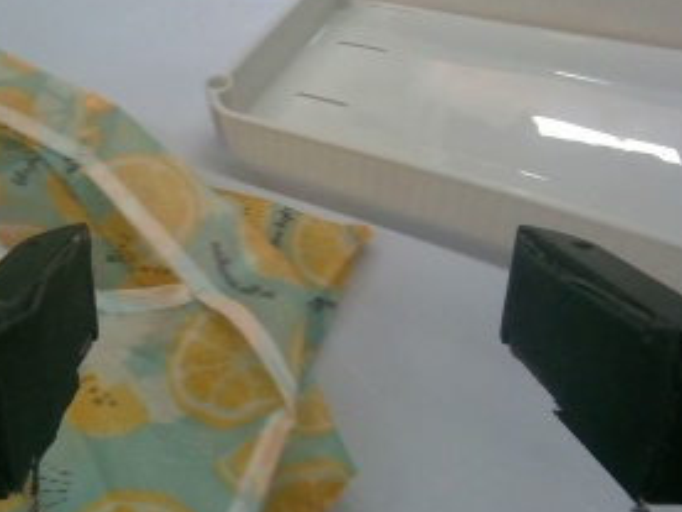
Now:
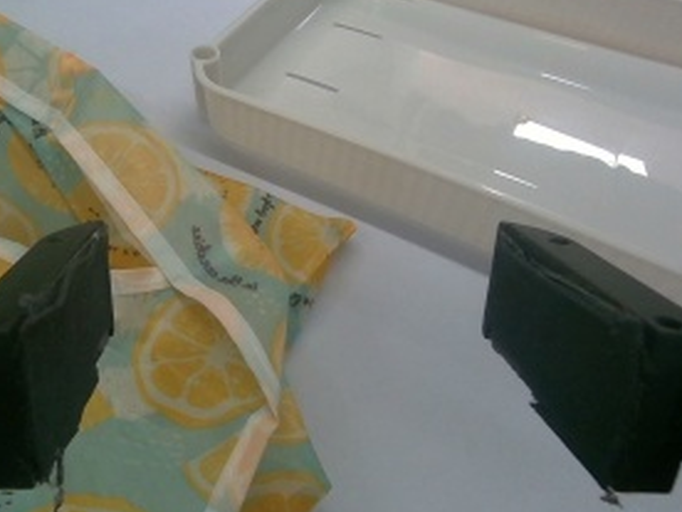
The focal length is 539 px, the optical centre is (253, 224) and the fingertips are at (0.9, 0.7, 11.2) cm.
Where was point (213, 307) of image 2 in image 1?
[233, 317]
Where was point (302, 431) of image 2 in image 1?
[328, 423]
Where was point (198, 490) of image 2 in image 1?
[227, 484]
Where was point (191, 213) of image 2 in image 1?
[211, 231]
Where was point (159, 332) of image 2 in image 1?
[188, 342]
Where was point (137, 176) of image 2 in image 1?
[159, 201]
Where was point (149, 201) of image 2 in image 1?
[172, 222]
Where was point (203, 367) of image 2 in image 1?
[229, 372]
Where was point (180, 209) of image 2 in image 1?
[201, 227]
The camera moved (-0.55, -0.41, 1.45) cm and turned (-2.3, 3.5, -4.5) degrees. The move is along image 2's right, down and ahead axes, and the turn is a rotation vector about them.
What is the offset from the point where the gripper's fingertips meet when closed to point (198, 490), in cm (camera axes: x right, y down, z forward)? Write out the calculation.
In image 1: (227, 484)
Lens distortion: small
Without the rotation = (227, 484) rotated by (2.3, -3.5, 4.5) degrees = (175, 455)
Disparity in y = 455 - 490 = -35 px
Pixels from centre = 455 - 224 = 231 px
Depth = (focal length * move down - pixels from centre * move ahead) / disparity = (539 * (-0.41) - 231 * 1.45) / (-35) = (-220.99 - 334.95) / (-35) = -555.94 / (-35) = 15.9 cm
Right of the camera = (x - centre x) * depth / focal length = (198 - 253) * 15.9 / 539 = -1.6 cm
Down from the camera = (y - centre y) * depth / focal length = (490 - 224) * 15.9 / 539 = 7.8 cm
Offset = (right, down, depth) - fingertips = (-1.6, 7.8, 15.9) - (0.9, 0.7, 11.2) = (-2.5, 7.1, 4.7) cm
Would closing now pinch that exact spot? no
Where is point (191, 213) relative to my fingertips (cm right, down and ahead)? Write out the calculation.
In image 1: (211, 231)
Lens distortion: small, but the point shifts too little to triangulate reliably
Estimated depth ~ 18.8 cm
Right of the camera = (x - centre x) * depth / focal length = (191 - 253) * 18.8 / 539 = -2.2 cm
Down from the camera = (y - centre y) * depth / focal length = (213 - 224) * 18.8 / 539 = -0.4 cm
Offset = (right, down, depth) - fingertips = (-2.2, -0.4, 18.8) - (0.9, 0.7, 11.2) = (-3.1, -1.1, 7.6) cm
Would closing now pinch that exact spot? no
